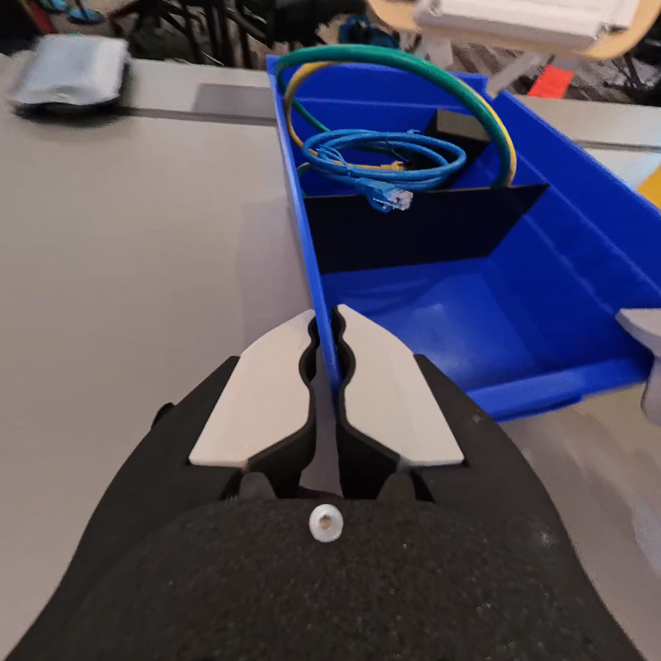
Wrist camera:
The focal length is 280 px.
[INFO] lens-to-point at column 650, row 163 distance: 44.7 cm
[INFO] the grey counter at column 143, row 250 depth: 25.9 cm
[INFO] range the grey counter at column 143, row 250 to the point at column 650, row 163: 74.3 cm
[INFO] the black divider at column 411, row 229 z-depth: 21.5 cm
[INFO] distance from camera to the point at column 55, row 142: 32.6 cm
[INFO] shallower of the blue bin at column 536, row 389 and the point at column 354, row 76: The blue bin at column 536, row 389
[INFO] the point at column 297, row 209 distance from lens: 13.9 cm
